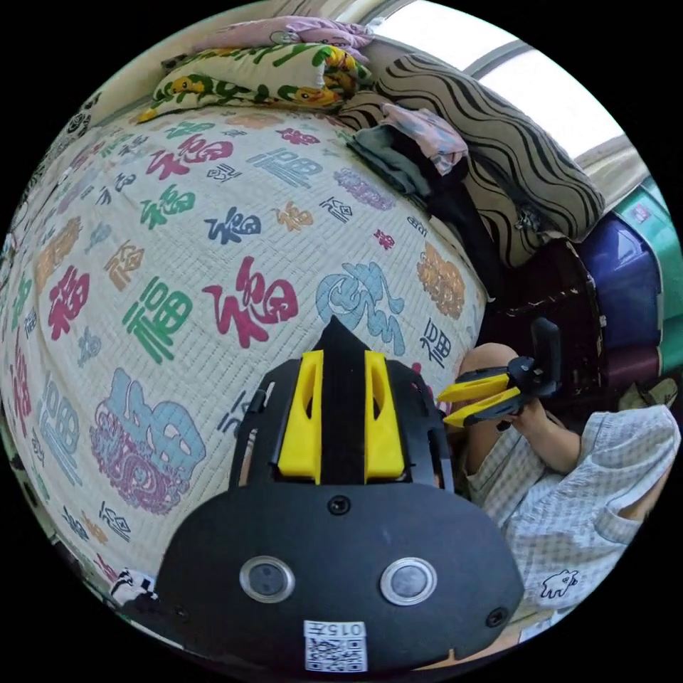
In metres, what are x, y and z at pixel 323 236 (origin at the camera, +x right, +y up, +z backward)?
(-0.037, 0.187, -0.304)

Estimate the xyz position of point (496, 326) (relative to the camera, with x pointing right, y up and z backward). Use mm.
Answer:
(531, 77, -581)

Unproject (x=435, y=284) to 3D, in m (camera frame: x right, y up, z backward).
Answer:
(0.196, 0.139, -0.398)

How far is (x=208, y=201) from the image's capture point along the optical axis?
0.230m

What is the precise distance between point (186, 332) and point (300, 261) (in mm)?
186

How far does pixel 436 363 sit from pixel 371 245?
254 millimetres

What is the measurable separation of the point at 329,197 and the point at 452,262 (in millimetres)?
350

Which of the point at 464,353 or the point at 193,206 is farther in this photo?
the point at 464,353

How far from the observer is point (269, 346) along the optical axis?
238 millimetres

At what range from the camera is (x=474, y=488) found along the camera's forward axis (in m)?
0.339

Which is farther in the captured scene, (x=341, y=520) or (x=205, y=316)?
(x=205, y=316)

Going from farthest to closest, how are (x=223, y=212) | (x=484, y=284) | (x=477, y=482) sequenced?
(x=484, y=284)
(x=477, y=482)
(x=223, y=212)

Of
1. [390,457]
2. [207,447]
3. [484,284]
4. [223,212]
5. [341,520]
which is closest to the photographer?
[341,520]

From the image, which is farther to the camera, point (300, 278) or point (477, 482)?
point (477, 482)

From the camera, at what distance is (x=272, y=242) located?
26.4 centimetres

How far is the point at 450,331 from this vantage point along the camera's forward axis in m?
0.389

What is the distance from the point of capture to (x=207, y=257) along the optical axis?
22.1 centimetres

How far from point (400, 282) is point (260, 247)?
250 millimetres

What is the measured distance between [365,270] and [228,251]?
8.62 inches

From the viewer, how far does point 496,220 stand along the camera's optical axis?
1.777ft

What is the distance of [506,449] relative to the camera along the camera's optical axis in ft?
1.002

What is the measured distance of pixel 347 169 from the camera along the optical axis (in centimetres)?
38.6

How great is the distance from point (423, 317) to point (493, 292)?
37.6 cm
